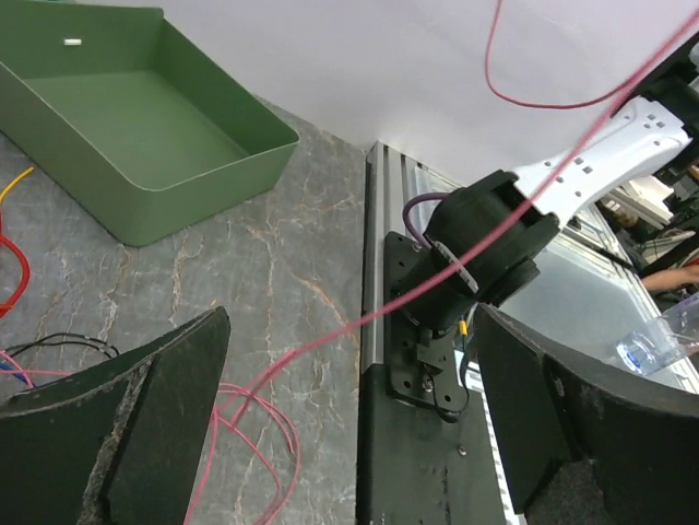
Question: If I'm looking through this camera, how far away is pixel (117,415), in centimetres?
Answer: About 7.7 centimetres.

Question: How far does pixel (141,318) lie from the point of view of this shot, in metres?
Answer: It's 0.275 metres away.

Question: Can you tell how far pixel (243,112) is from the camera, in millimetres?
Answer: That's 426 millimetres.

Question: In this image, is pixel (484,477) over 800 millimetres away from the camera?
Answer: No

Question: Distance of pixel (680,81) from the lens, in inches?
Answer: The depth is 15.4 inches.

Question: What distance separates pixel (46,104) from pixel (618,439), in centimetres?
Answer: The distance is about 34.0 centimetres.

